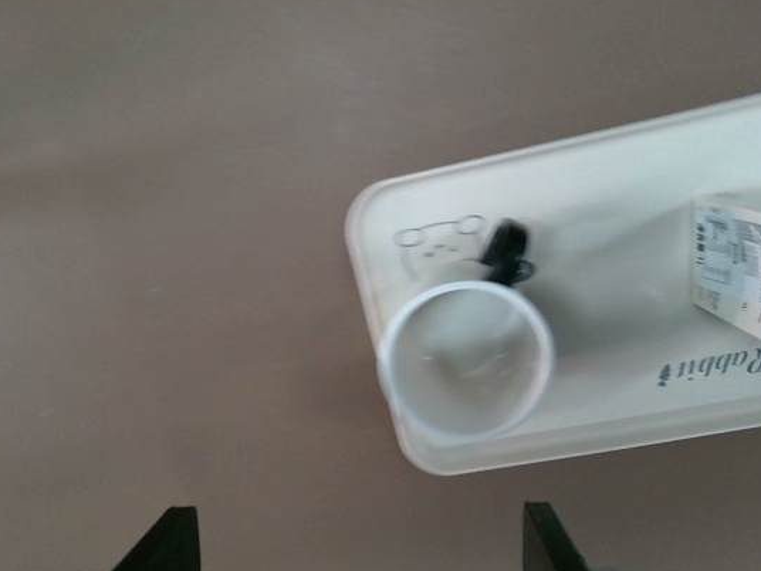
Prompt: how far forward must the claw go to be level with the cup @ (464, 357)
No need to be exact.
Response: 23 centimetres along the approach axis.

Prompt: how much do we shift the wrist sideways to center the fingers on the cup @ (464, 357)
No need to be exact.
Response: My estimate is 6 centimetres right.

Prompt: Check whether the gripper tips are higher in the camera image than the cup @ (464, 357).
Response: No.

